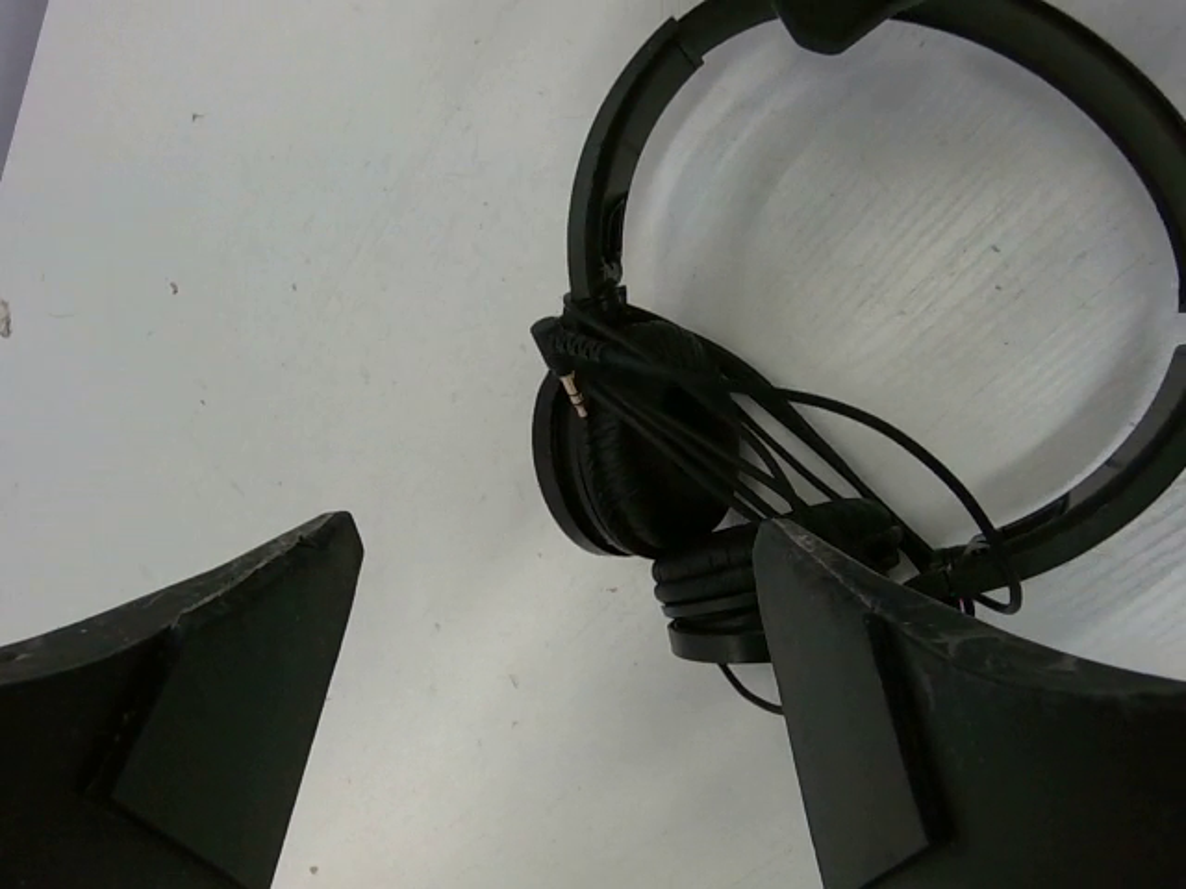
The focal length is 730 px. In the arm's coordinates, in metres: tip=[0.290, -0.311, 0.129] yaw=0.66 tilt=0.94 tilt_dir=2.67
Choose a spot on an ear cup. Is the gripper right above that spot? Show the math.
Ear cup: pixel (653, 508)
Where the gripper would land: (678, 498)
Gap right in the picture ≈ -0.005 m
Gap up in the picture ≈ -0.002 m
Picture right, in the arm's axes = (cos(yaw), sin(yaw)) = (cos(0.66), sin(0.66)) = (0.790, 0.613)
Picture up, in the arm's axes = (-sin(yaw), cos(yaw)) = (-0.613, 0.790)
Move = gap right × picture right + gap up × picture up = -0.005 × (0.790, 0.613) + (-0.002) × (-0.613, 0.790) = (-0.003, -0.005) m
Target = tip + move = (0.290, -0.311) + (-0.003, -0.005) = (0.287, -0.316) m
Distance to move = √((-0.003)² + (-0.005)²) = 0.006 m
Lined up (within 0.02 m)? 0.006 < 0.02, so yes
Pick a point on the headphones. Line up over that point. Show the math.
Headphones: pixel (653, 445)
Where the gripper would land: (678, 498)
Gap right in the picture ≈ -0.006 m
Gap up in the picture ≈ 0.016 m
Picture right, in the arm's axes = (cos(yaw), sin(yaw)) = (cos(0.66), sin(0.66)) = (0.790, 0.613)
Picture up, in the arm's axes = (-sin(yaw), cos(yaw)) = (-0.613, 0.790)
Move = gap right × picture right + gap up × picture up = -0.006 × (0.790, 0.613) + 0.016 × (-0.613, 0.790) = (-0.015, 0.009) m
Target = tip + move = (0.290, -0.311) + (-0.015, 0.009) = (0.275, -0.302) m
Distance to move = √((-0.015)² + 0.009²) = 0.017 m
Lined up already (within 0.02 m)? 0.017 < 0.02, so yes
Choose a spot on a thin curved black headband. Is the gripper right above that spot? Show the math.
Thin curved black headband: pixel (1027, 32)
Where the gripper would land: (678, 498)
Gap right in the picture ≈ 0.082 m
Gap up in the picture ≈ 0.117 m
Picture right, in the arm's axes = (cos(yaw), sin(yaw)) = (cos(0.66), sin(0.66)) = (0.790, 0.613)
Picture up, in the arm's axes = (-sin(yaw), cos(yaw)) = (-0.613, 0.790)
Move = gap right × picture right + gap up × picture up = 0.082 × (0.790, 0.613) + 0.117 × (-0.613, 0.790) = (-0.007, 0.143) m
Target = tip + move = (0.290, -0.311) + (-0.007, 0.143) = (0.283, -0.168) m
Distance to move = √((-0.007)² + 0.143²) = 0.143 m
Lined up (within 0.02 m)? 0.143 ≥ 0.02, so no
